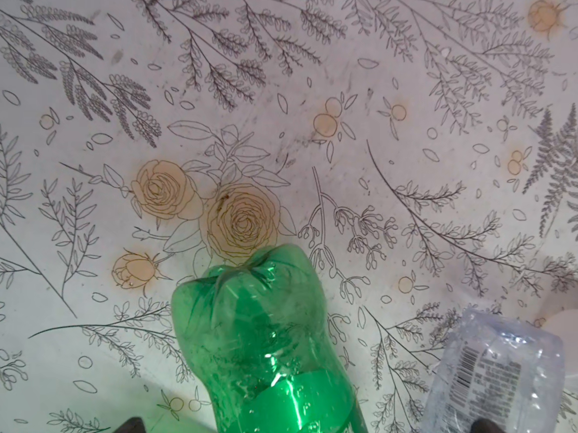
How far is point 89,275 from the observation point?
0.541 ft

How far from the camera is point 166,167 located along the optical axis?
0.556 ft

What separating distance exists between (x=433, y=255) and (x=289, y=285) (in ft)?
0.317

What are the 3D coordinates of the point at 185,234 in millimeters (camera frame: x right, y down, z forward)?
(-51, 9, 170)

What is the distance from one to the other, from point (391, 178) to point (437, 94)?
2.01 inches

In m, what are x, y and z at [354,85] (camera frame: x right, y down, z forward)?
(0.035, -0.064, 0.180)

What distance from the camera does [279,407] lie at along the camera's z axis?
0.120 meters

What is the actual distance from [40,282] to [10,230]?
0.026 metres

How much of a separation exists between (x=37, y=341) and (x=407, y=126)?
21.1cm

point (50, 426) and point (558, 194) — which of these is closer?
point (50, 426)

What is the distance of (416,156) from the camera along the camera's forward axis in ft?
0.600

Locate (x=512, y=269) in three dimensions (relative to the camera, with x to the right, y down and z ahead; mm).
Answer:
(135, 30, 188)

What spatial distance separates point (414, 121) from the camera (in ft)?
0.600

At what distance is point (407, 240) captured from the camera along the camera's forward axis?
18.2 centimetres

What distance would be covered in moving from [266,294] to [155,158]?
0.088 metres

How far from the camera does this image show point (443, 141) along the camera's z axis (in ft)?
0.606

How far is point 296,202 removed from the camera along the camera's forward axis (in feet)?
0.576

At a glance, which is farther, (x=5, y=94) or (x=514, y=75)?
(x=514, y=75)

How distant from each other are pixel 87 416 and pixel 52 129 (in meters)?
0.129

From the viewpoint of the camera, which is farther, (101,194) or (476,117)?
(476,117)

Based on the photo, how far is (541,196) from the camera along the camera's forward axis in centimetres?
19.1
